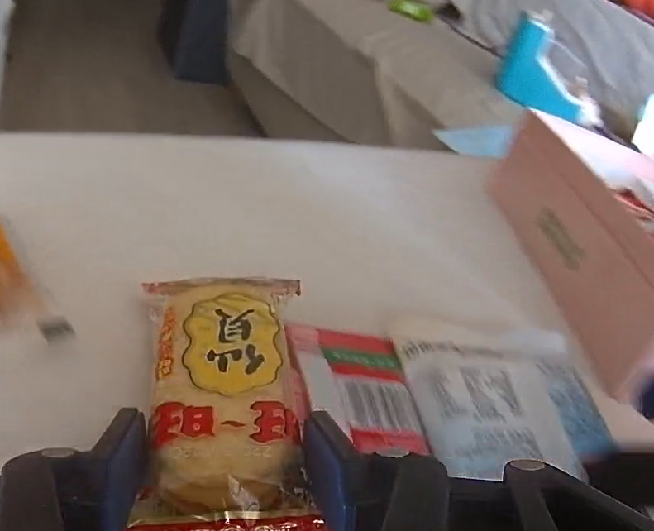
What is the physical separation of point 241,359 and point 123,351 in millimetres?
63

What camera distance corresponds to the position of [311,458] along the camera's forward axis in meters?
0.129

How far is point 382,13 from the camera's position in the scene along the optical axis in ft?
4.639

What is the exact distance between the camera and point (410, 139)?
3.190 feet

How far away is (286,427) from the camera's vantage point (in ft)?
0.451

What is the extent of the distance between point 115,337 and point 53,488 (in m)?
0.122

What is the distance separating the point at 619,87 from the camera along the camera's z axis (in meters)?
1.300

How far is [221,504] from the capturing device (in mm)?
123

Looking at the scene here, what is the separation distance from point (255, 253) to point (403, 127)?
0.776 metres

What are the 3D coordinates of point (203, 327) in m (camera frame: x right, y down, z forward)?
(-0.031, 0.016, 0.155)

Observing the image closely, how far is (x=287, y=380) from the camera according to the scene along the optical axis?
0.484 feet

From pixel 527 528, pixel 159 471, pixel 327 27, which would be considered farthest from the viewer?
pixel 327 27

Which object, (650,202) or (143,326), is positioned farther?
(650,202)

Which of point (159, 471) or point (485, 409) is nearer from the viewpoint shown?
point (159, 471)

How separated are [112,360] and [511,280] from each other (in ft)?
0.729

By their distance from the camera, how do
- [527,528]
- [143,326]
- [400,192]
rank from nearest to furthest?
[527,528] → [143,326] → [400,192]

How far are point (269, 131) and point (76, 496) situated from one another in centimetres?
154.0

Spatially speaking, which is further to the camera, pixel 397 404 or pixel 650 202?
pixel 650 202

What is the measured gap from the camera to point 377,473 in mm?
102

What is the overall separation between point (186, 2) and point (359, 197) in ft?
5.697

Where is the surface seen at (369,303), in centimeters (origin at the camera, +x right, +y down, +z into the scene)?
(1.8, 1.6, 26.3)

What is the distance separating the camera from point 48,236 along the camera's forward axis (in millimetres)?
224

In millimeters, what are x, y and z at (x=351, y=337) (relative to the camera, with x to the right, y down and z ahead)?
(10, 27, 237)
